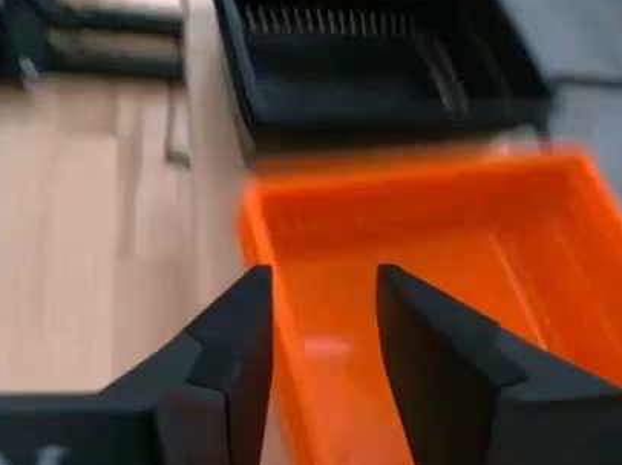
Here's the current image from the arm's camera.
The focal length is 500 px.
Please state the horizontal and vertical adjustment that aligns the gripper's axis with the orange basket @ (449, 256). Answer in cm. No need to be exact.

right by 8cm, then down by 6cm

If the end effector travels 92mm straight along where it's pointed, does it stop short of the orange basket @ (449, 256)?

yes

